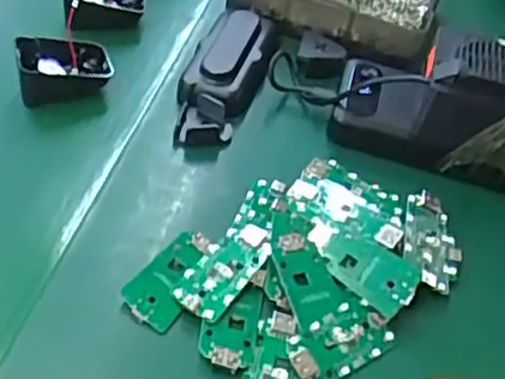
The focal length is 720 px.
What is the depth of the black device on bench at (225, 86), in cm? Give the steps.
Endpoints: (258, 14), (184, 147)
True size: about 11.2 cm
Size in pixels = sqrt((258 - 184)^2 + (147 - 14)^2) = 152 px
Depth = focal length * true size / size in pixels = 720 * 11.2 / 152 = 53.1 cm
